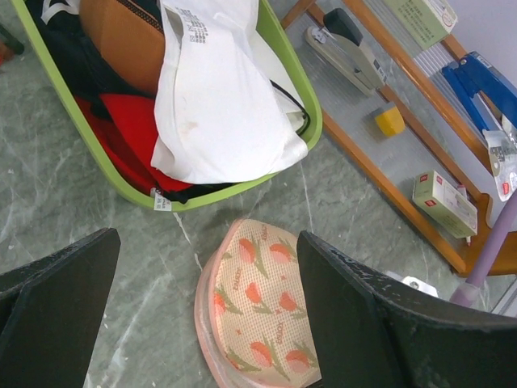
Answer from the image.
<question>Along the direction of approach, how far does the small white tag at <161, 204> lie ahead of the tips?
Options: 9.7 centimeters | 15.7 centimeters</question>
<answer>9.7 centimeters</answer>
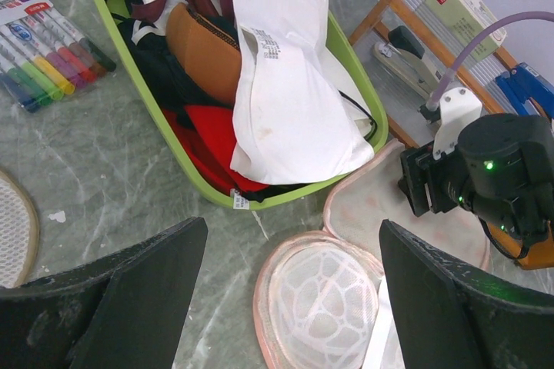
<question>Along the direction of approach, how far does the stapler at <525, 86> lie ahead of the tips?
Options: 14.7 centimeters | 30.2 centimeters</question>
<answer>30.2 centimeters</answer>
